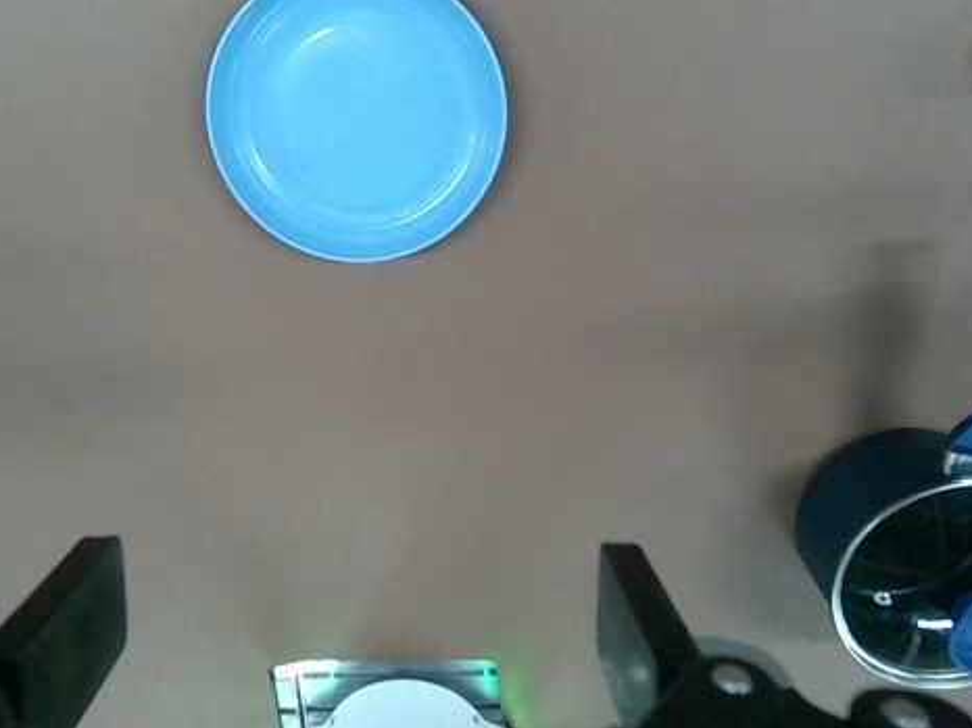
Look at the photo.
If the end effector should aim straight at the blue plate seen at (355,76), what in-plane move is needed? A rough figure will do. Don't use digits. left by three centimetres, up by fourteen centimetres
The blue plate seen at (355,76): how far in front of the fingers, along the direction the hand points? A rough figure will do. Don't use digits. thirty-nine centimetres
